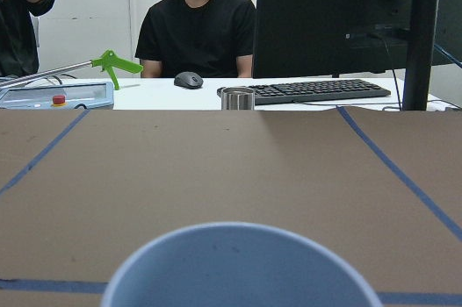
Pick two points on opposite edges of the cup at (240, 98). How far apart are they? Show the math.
Real size ≈ 5.5 cm
Edge pixels: (220, 98), (254, 98)
Size in pixels = 254 - 220 = 34 px
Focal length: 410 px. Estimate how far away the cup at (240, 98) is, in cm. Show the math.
Distance from the camera = focal length × real size / size in pixels = 410 × 5.5 / 34 = 66.3 cm
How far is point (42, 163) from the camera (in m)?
0.46
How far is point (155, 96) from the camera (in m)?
1.12
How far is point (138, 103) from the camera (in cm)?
105.4
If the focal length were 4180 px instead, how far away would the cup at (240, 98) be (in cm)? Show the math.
Distance from the camera = focal length × real size / size in pixels = 4180 × 5.5 / 34 = 676.2 cm
